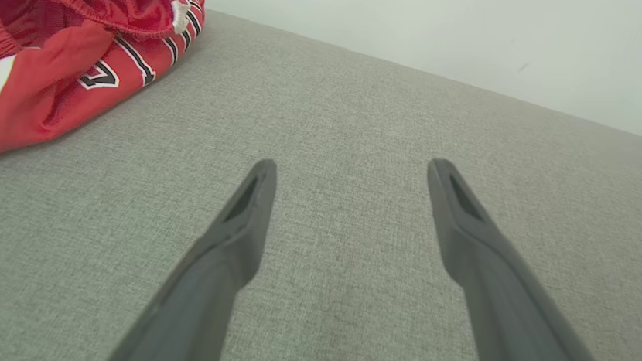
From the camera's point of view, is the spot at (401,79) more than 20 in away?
No
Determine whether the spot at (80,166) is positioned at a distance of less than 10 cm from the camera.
No
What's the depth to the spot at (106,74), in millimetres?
It's 268 mm away.
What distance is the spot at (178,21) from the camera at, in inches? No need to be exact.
Close to 11 in.
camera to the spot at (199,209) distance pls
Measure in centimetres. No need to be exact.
I'd say 22 cm.
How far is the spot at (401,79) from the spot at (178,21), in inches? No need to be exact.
9 in
